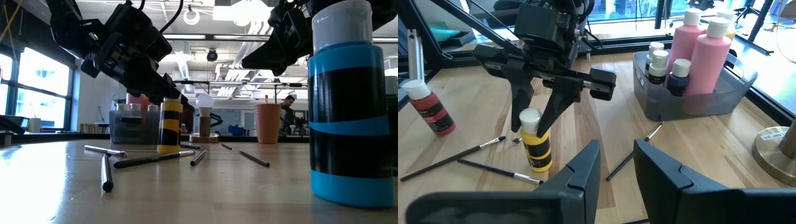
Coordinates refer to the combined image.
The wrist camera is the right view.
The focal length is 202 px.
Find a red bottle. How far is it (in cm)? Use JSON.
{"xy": [426, 105], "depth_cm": 31.8}
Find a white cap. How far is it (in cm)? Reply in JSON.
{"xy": [529, 116], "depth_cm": 24.1}
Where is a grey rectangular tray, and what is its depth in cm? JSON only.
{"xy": [696, 100], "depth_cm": 34.2}
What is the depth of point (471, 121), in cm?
38.3
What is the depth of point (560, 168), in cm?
30.0
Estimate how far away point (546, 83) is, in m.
0.28
